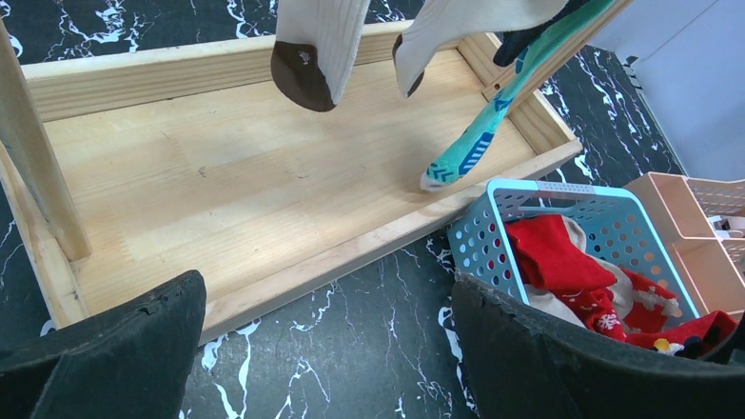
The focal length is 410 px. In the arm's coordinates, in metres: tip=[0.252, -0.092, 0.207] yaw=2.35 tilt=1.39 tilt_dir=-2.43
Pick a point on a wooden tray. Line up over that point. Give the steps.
Wooden tray: at (247, 189)
Spot straight below the gripper: (241, 372)
Offset right in the picture: about -0.012 m
Offset up in the picture: about 0.155 m
Picture right, in the arm's axes = (cos(yaw), sin(yaw)) = (cos(2.35), sin(2.35)) = (-0.703, 0.711)
Picture up, in the arm's axes = (-sin(yaw), cos(yaw)) = (-0.711, -0.703)
Move = offset right * picture right + offset up * picture up = -0.012 * (-0.703, 0.711) + 0.155 * (-0.711, -0.703) = (-0.102, -0.117) m
Target = tip + move = (0.252, -0.092) + (-0.102, -0.117) = (0.150, -0.209) m
Length of the move = sqrt((-0.102)^2 + (-0.117)^2) = 0.155 m
Lined up before moving (within 0.02 m)? 0.155 >= 0.02, so no
